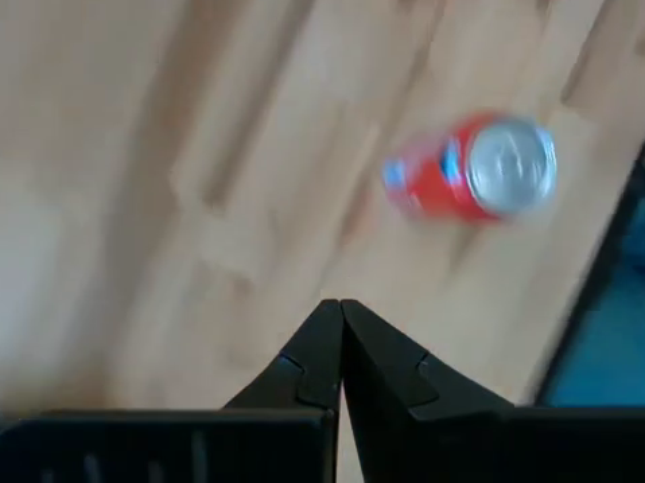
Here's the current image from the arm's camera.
What's the distance from my viewpoint to the red Coca-Cola can? Tell me briefly.
Answer:
From the viewpoint of this photo, the red Coca-Cola can is 9.3 inches away.
How wide is the red Coca-Cola can, so I know how far to open the claw? Tell me briefly.
Answer:
The physical width of the red Coca-Cola can comes out to 2.3 inches.
